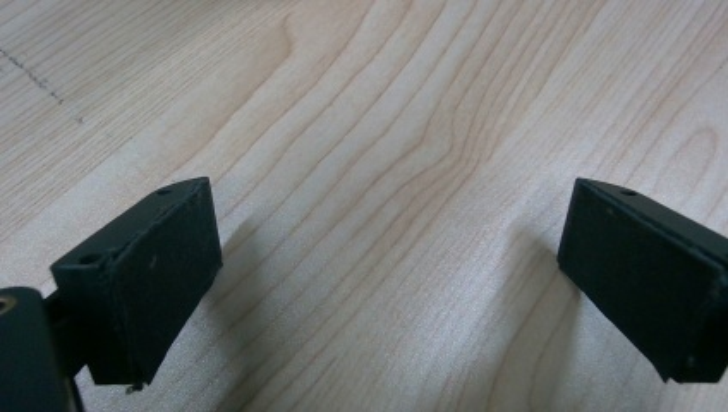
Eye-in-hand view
camera to the spot at (426, 227) distance pls
I need it in inches. Answer in a sentence. The distance from the camera to the spot at (426, 227) is 4.0in.
Depth estimate for the spot at (411, 54), please. I need it in inches. Answer in a sentence. The spot at (411, 54) has a depth from the camera of 4.9in.
How far off is the spot at (215, 121) from whoever took this picture? I need it in inches. Answer in a sentence. The z-distance from the camera to the spot at (215, 121) is 4.5in.
